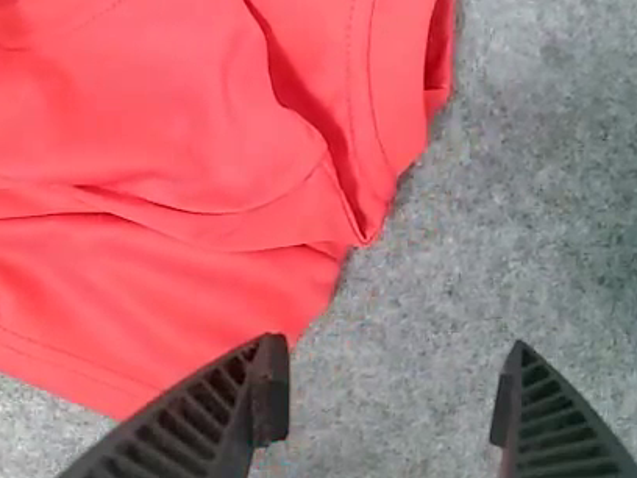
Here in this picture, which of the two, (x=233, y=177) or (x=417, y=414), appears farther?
(x=417, y=414)

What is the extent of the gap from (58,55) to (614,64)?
192 millimetres

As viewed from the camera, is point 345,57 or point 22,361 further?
point 22,361

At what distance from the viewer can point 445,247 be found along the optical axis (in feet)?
0.837

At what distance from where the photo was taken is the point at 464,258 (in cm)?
25.6

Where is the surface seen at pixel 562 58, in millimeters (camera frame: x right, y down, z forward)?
(87, -64, 248)

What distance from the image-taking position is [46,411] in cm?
25.7

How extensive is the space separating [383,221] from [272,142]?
0.156ft

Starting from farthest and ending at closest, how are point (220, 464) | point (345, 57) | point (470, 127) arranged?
point (470, 127) → point (345, 57) → point (220, 464)

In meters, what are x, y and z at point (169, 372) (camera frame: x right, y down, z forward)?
(-0.053, 0.047, 0.251)

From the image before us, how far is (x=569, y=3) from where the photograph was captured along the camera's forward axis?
246 mm

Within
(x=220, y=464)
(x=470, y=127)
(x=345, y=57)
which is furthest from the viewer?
(x=470, y=127)

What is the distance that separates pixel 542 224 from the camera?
255 mm

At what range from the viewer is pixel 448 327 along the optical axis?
0.259 m

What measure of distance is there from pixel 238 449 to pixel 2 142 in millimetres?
161

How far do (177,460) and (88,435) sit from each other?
0.179 m

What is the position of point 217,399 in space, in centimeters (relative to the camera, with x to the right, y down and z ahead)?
(-1.6, 2.6, 11.3)

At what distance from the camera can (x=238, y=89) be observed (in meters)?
0.231

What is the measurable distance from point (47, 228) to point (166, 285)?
4.4 cm

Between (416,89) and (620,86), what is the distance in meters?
0.085

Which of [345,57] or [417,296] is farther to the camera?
[417,296]

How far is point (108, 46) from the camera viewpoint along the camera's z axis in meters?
0.237

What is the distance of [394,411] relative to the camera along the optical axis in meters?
0.262
